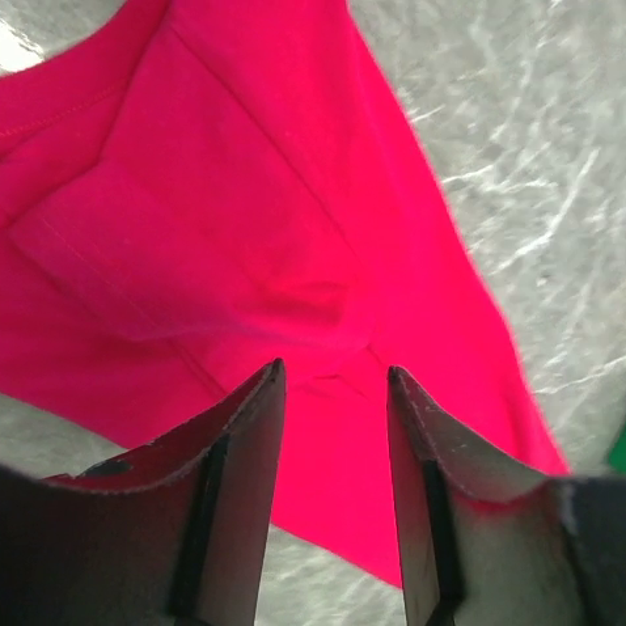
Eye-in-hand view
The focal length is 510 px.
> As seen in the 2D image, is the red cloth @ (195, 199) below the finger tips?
no
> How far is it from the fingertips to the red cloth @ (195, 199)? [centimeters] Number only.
13.7
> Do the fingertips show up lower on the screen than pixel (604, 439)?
no
